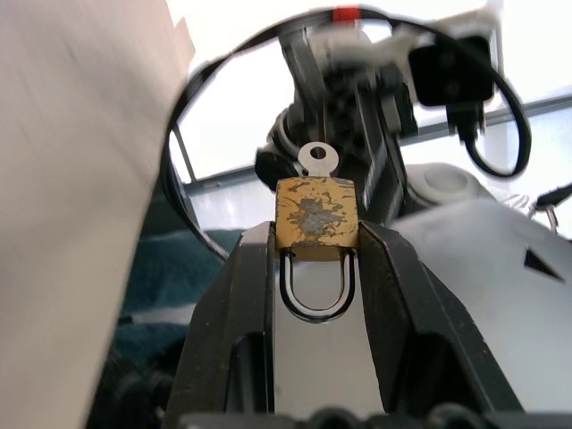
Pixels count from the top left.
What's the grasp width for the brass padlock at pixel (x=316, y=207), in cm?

2cm

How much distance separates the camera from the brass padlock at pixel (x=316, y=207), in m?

Estimated at 0.10m.

